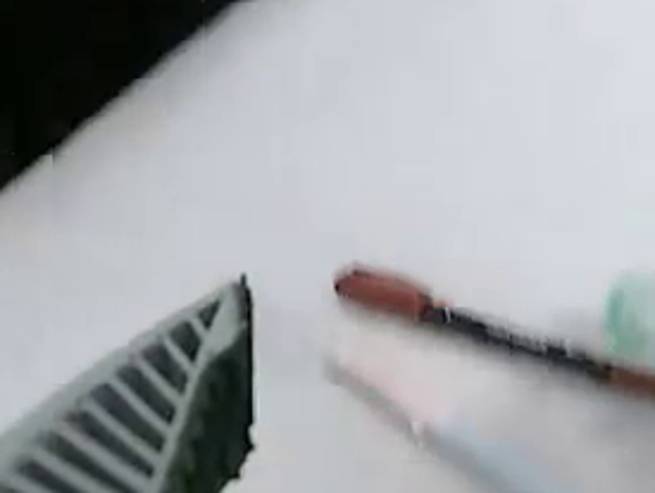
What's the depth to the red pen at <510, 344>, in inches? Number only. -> 18
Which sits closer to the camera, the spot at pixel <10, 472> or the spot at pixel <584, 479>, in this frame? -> spot at pixel <10, 472>
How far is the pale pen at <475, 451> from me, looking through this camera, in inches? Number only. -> 17
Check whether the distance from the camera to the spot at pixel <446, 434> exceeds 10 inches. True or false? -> True.
